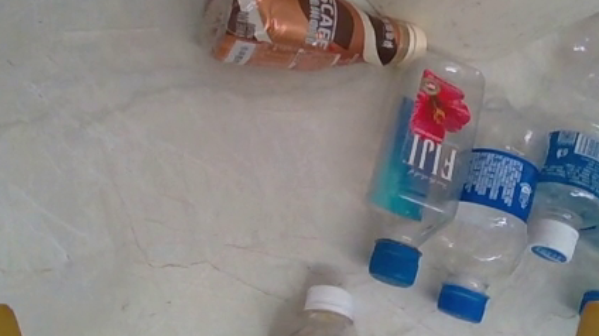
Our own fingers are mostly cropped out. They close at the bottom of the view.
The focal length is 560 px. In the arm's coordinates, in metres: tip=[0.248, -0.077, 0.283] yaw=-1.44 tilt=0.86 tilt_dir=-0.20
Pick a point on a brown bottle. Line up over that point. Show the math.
Brown bottle: pixel (301, 27)
Spot straight below the gripper: (136, 324)
Error right in the image ~ 0.080 m
Error up in the image ~ 0.178 m
Image right, in the arm's axes = (cos(yaw), sin(yaw)) = (cos(-1.44), sin(-1.44)) = (0.130, -0.991)
Image up, in the arm's axes = (-sin(yaw), cos(yaw)) = (0.991, 0.130)
Move = error right * image right + error up * image up = 0.080 * (0.130, -0.991) + 0.178 * (0.991, 0.130) = (0.187, -0.056) m
New position = tip + move = (0.248, -0.077) + (0.187, -0.056) = (0.435, -0.133) m
Length of the move = sqrt(0.187**2 + (-0.056)**2) = 0.195 m
Lined up to begin with (within 0.02 m)? 0.195 >= 0.02, so no
